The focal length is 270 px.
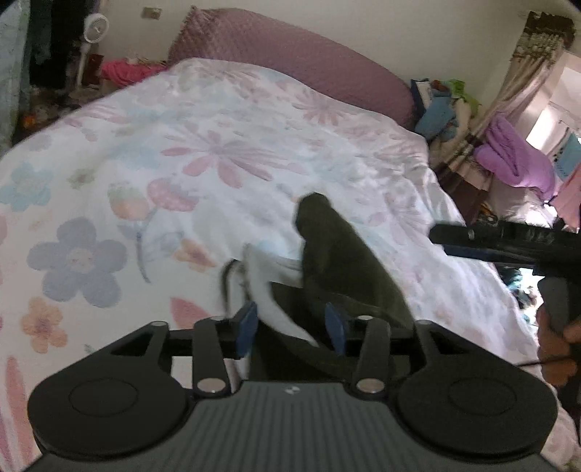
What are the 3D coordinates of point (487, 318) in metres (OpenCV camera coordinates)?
(0.649, 0.251, 0.687)

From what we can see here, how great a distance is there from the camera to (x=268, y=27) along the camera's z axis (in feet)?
4.771

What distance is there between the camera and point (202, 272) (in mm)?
425

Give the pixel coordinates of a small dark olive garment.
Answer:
(337, 254)

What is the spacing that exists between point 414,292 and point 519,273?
6.138 feet

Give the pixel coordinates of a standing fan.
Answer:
[94,33]

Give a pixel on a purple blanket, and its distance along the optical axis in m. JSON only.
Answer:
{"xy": [508, 155], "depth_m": 1.251}

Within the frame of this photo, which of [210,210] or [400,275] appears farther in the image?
[400,275]

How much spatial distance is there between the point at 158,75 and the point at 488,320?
187.9 cm

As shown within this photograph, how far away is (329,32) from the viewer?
62.57 inches

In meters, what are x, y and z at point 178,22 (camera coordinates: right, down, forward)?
(-0.894, -1.758, 1.480)

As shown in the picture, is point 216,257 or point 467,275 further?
point 467,275

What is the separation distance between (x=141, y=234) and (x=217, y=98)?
99.7cm

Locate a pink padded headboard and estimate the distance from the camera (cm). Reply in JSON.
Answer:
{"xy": [290, 47], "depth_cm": 151.3}

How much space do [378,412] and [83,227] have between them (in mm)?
509

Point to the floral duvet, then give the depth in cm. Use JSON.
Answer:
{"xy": [218, 145], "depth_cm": 79.4}

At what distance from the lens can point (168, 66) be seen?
1.504m

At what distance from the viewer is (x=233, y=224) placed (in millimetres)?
553

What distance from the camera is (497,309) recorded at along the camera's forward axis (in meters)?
0.752

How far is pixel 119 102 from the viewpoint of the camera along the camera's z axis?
2.570 feet

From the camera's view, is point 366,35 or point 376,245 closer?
point 376,245

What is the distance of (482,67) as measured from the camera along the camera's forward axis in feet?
5.048
